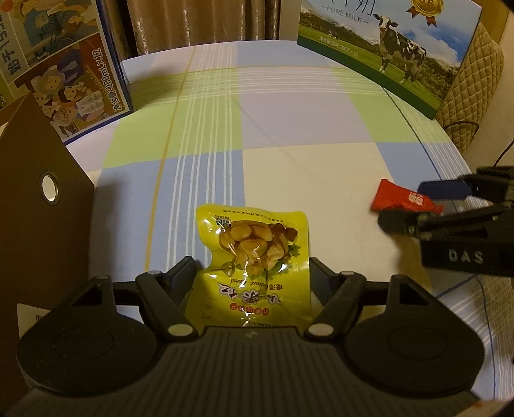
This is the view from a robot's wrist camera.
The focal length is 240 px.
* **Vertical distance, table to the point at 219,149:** 0.0 centimeters
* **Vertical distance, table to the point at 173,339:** 9.6 centimeters
